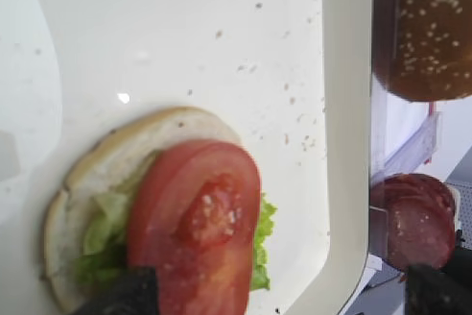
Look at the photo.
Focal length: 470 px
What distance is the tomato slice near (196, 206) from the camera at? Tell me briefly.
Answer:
16 cm.
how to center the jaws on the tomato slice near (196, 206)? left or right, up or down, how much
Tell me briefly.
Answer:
3 cm left and 1 cm up.
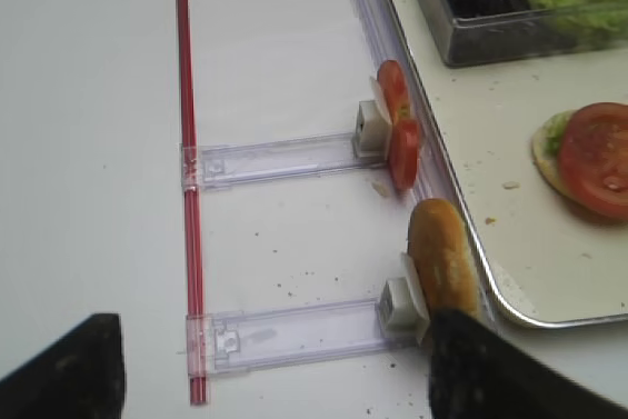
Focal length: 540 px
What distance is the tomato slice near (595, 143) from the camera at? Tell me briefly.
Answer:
37 cm.
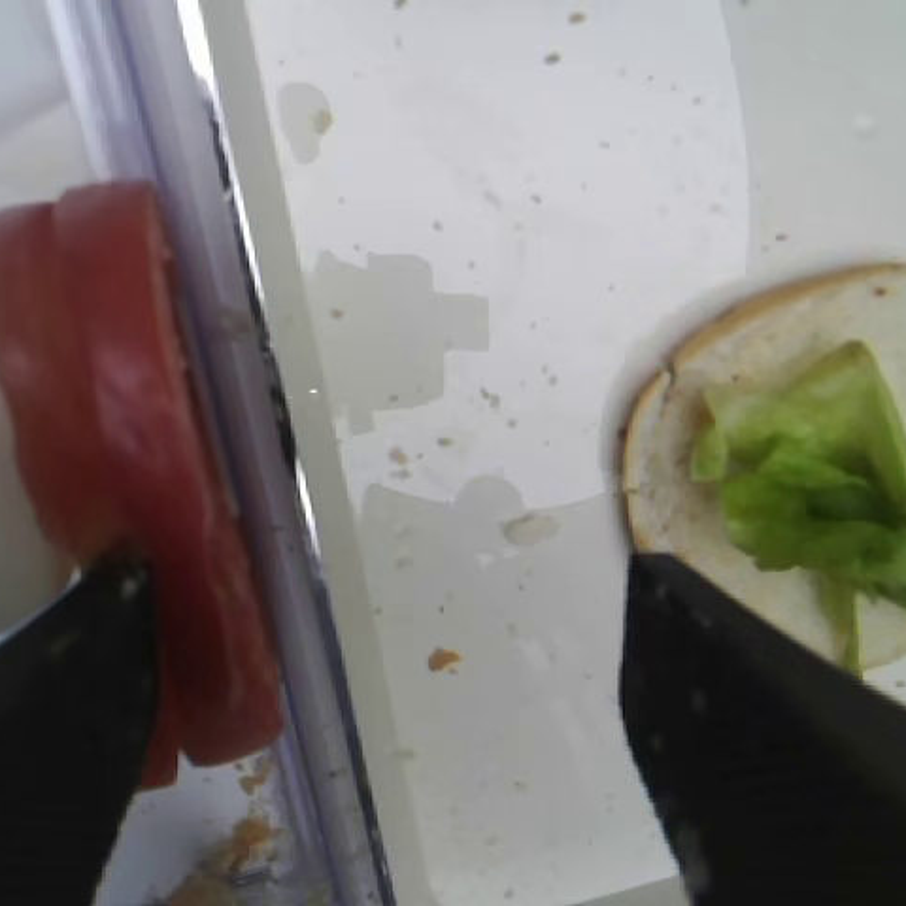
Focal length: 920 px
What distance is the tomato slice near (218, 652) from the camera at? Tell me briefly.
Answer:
13 cm.
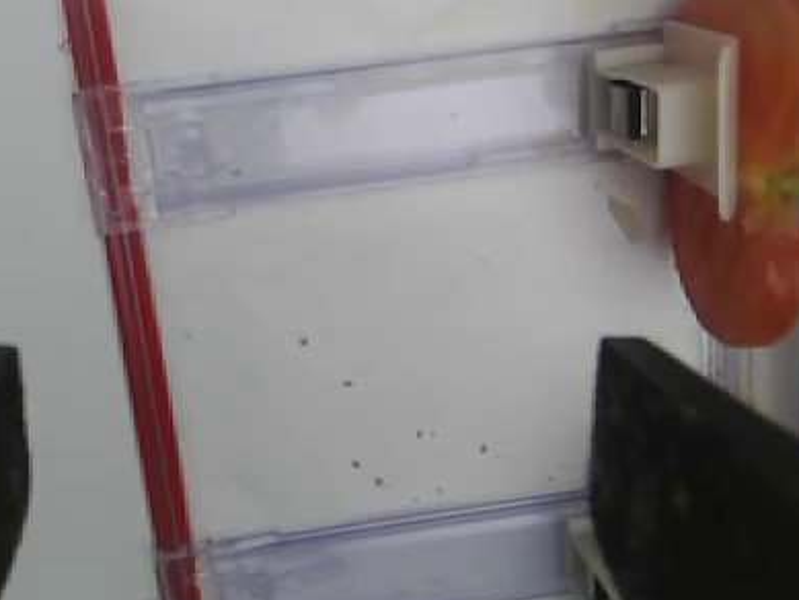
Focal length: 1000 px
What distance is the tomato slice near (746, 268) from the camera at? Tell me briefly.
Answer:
23 cm.
